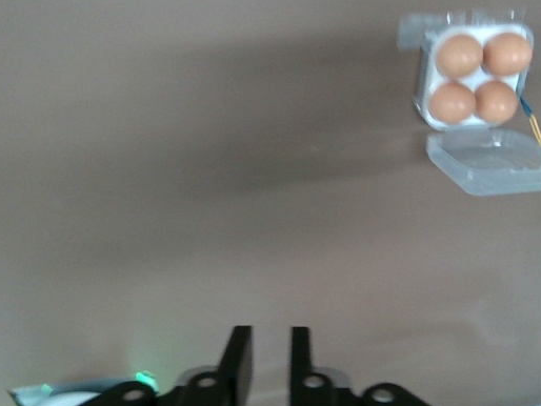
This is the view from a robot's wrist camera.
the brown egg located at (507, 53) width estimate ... 4.3 cm.
